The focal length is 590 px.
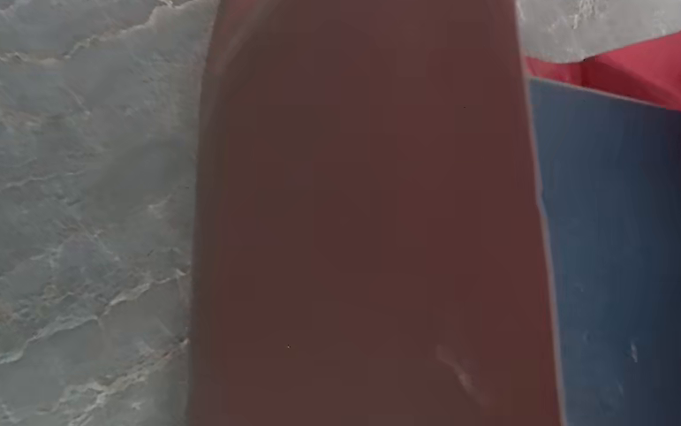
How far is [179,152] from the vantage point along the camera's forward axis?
22.3 cm

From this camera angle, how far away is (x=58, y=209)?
0.682 feet

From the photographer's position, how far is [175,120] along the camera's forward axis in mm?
225

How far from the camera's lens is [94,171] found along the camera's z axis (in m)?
0.213

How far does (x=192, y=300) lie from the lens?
0.214 m

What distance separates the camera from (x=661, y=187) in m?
0.197

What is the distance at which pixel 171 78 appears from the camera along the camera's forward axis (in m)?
0.227

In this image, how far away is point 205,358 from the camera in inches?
7.80

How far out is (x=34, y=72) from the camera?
21.2 cm
